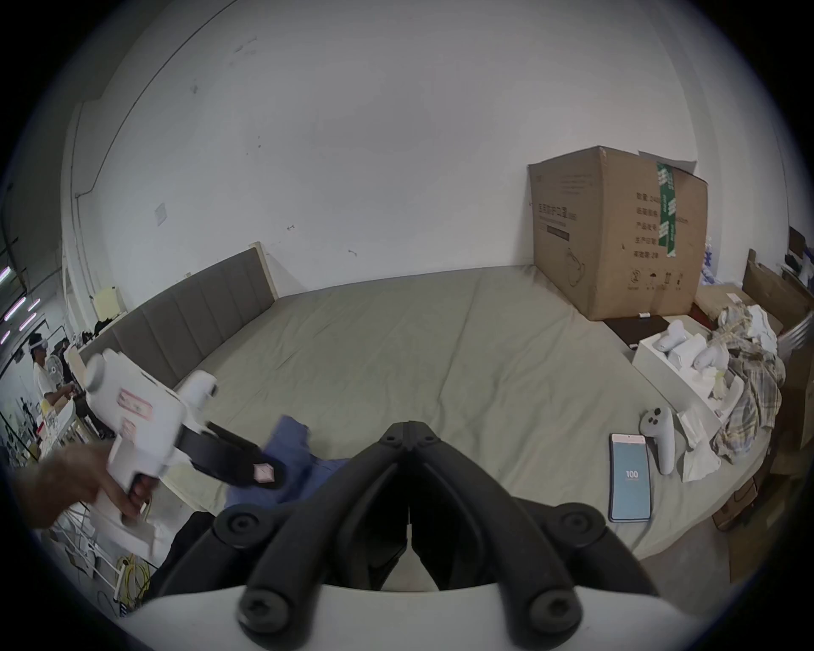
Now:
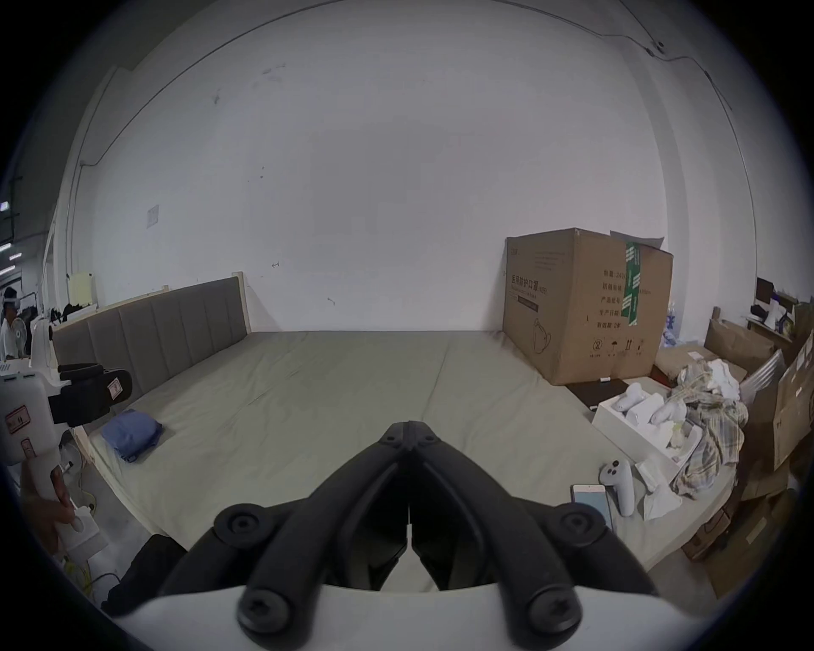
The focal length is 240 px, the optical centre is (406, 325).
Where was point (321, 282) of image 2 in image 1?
[338, 235]
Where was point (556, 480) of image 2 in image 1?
[594, 428]
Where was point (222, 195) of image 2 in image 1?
[224, 174]
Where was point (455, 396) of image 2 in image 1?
[486, 336]
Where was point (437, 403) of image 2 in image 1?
[467, 344]
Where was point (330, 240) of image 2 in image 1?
[341, 192]
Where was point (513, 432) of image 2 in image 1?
[548, 372]
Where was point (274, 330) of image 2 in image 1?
[301, 292]
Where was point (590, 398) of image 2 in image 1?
[630, 335]
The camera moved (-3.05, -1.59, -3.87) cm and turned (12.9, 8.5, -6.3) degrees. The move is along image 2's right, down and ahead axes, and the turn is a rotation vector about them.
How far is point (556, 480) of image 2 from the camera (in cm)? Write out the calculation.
Same point in image 1: (594, 428)
Lens distortion: too large to triangulate
Depth ≈ 34.1 cm
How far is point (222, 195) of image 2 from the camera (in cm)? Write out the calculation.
Same point in image 1: (224, 174)
Lens distortion: too large to triangulate
Depth ≈ 108.9 cm
